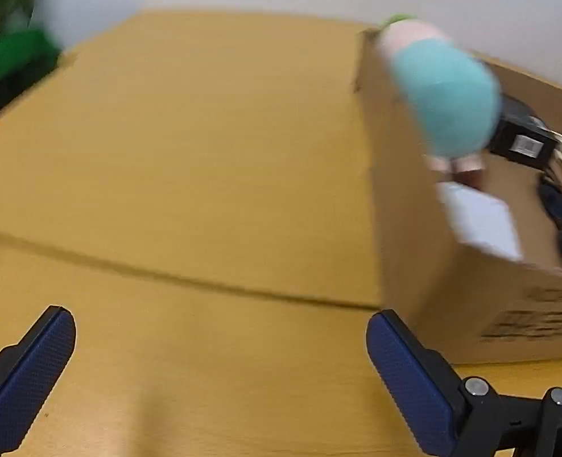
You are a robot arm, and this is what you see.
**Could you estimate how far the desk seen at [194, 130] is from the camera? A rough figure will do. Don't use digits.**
twenty-nine centimetres

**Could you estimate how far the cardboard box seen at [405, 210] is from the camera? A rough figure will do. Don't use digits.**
eighteen centimetres

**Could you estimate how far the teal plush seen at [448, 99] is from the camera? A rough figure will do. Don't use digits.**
twenty-three centimetres

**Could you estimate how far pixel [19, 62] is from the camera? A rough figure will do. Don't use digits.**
sixty-seven centimetres

